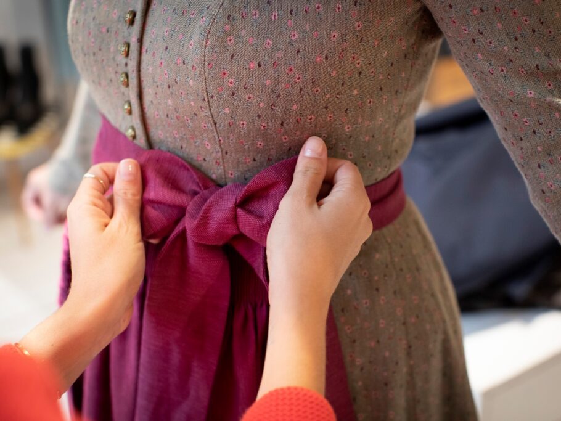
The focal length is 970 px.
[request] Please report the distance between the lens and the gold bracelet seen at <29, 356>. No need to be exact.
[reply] 77cm
